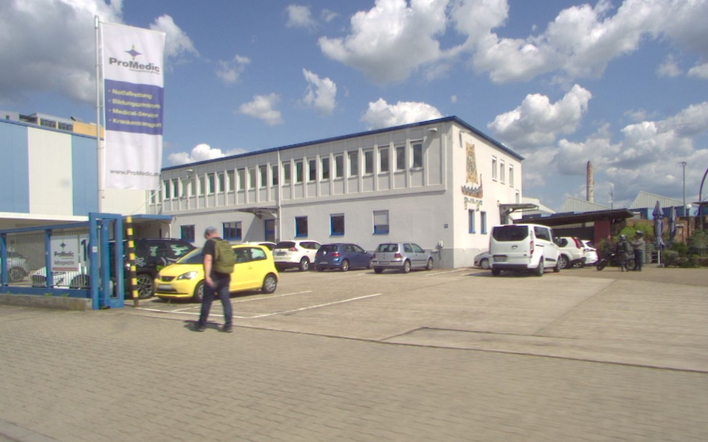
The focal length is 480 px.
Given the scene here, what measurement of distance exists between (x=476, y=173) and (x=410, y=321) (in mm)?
21310

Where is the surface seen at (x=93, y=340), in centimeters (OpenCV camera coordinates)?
(-415, 182, 763)

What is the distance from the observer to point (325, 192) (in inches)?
1198

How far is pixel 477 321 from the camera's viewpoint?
860 cm

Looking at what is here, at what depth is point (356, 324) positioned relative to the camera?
850 cm

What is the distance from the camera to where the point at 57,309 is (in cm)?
1130

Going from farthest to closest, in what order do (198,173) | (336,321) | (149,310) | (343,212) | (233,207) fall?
(198,173)
(233,207)
(343,212)
(149,310)
(336,321)

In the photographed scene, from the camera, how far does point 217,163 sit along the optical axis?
119 feet

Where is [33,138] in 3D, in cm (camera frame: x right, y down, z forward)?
(-2348, -580, 3616)

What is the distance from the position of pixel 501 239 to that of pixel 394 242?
30.6 feet

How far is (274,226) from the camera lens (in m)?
33.1

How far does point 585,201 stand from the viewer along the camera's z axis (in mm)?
66565

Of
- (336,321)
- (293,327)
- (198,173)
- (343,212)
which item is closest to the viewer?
(293,327)

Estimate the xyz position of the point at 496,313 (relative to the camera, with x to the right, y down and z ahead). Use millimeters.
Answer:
(2813, 1759, 9357)

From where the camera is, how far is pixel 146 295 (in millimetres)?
13556

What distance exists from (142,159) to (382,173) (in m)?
17.0

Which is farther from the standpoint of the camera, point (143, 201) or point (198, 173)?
point (143, 201)

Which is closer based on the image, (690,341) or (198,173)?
(690,341)

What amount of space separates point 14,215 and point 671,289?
39506 mm

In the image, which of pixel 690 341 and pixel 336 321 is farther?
pixel 336 321

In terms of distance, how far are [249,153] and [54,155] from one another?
15.7 meters

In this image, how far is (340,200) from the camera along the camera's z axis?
29.7 meters

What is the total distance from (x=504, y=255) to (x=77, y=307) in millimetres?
14337
